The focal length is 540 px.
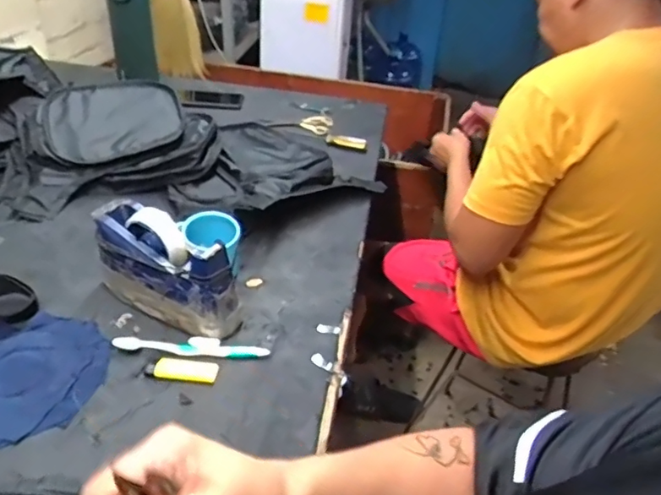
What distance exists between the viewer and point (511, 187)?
791 mm

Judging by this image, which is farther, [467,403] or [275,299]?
[467,403]

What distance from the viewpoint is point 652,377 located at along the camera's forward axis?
181.8cm

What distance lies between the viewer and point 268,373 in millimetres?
631

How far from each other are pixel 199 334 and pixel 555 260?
0.563 metres

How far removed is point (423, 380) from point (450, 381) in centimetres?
11.9

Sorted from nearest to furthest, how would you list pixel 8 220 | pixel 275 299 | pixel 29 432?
pixel 29 432 < pixel 275 299 < pixel 8 220

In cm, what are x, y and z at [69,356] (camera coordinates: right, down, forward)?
(-30.4, 12.8, 63.2)

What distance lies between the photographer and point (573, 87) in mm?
815

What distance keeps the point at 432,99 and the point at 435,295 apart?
3.478 feet

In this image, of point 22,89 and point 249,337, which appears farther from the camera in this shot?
point 22,89

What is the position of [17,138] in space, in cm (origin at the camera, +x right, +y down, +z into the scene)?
(-54.8, -19.0, 94.8)

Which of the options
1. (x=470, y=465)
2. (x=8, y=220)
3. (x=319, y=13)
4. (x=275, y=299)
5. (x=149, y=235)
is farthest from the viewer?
(x=319, y=13)

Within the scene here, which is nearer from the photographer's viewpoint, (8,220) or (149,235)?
(149,235)

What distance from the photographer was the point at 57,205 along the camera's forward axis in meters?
0.865

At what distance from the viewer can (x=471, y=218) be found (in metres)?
0.852

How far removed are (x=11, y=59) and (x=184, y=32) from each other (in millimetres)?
979

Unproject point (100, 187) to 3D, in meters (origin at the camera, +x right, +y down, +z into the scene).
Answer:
(-0.393, -0.102, 0.924)

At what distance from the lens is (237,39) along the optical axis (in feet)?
7.985

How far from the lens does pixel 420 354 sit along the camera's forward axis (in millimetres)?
1774

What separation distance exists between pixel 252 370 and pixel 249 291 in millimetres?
145

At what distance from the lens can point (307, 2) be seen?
1804 millimetres

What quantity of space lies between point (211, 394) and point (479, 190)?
0.502 metres
